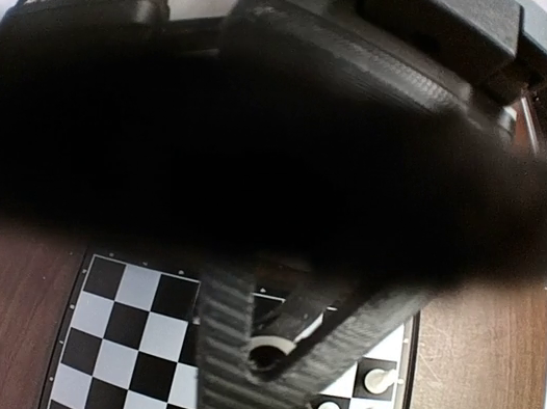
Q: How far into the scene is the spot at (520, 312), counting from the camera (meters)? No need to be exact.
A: 0.26
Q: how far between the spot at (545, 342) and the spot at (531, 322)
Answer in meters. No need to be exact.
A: 0.03
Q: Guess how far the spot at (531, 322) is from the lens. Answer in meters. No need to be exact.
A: 0.26
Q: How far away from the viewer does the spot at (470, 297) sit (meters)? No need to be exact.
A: 0.27
